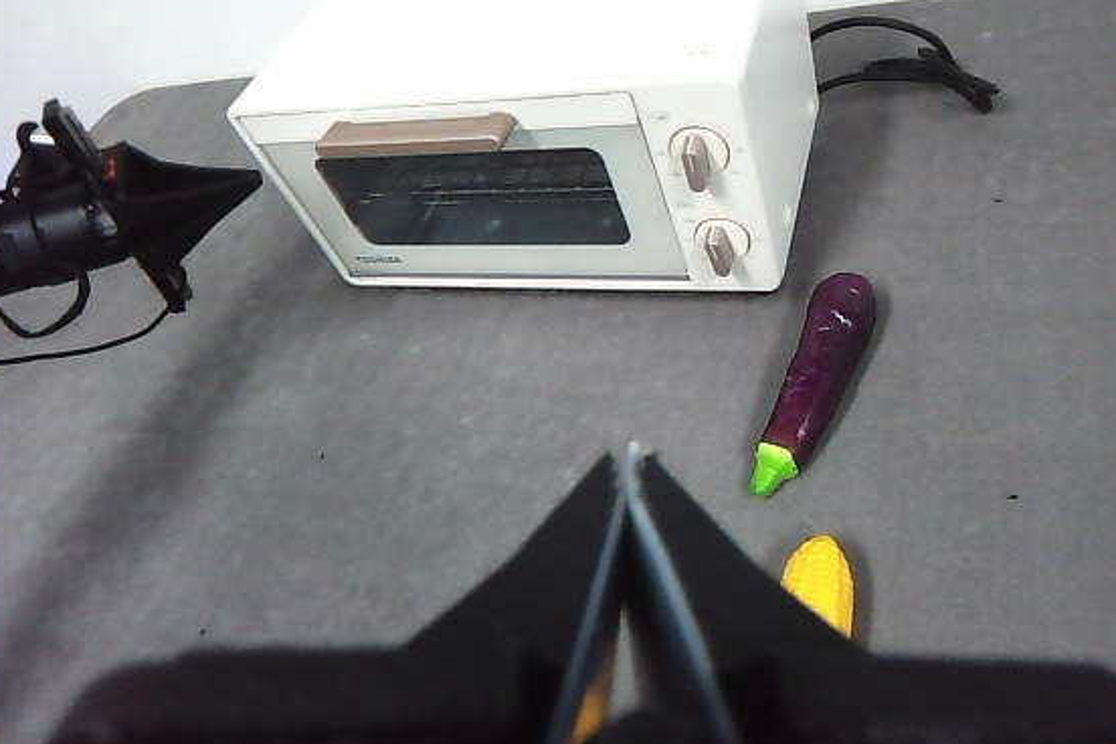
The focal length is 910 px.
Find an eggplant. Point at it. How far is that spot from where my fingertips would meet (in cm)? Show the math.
Where the fingertips would meet: at (633, 474), depth ≈ 13.4 cm
Eggplant: at (842, 310), depth ≈ 58.2 cm
Forward = object depth - fingertip depth = 58.2 - 13.4 = 44.8 cm
Right of the fingertips ≈ 13.2 cm
Down from the fingertips ≈ -1.8 cm
Straight-line distance = sqrt(forward^2 + right^2 + down^2) = sqrt(44.8^2 + 13.2^2 + (-1.8)^2) = 46.7 cm
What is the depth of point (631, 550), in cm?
11.1
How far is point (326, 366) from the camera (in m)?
0.722
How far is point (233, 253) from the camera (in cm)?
85.3
